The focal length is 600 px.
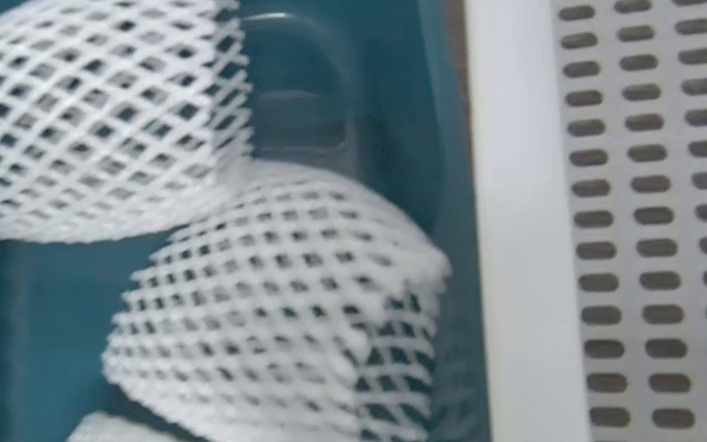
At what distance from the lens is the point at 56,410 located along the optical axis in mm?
187

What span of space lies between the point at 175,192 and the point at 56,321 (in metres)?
0.07

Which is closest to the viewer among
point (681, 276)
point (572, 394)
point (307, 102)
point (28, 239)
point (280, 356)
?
point (572, 394)

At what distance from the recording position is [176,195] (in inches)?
6.90

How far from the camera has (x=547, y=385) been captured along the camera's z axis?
0.10 meters

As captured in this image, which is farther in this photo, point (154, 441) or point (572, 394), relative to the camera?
point (154, 441)

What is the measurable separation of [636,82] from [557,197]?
130 millimetres

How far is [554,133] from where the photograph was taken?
0.11 metres

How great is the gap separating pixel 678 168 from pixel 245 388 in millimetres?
143

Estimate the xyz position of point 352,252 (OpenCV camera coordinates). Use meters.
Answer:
(-0.002, 0.008, 0.156)

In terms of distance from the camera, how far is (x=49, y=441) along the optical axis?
18.3 centimetres

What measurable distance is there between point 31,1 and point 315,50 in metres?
0.10

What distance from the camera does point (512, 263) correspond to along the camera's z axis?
0.341 feet

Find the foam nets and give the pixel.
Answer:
(95, 105)

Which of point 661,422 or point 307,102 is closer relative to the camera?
point 661,422

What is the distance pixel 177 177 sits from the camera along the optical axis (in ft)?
0.56

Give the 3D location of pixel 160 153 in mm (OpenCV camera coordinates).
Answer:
(-56, -19, 168)

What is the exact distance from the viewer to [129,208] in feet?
0.57
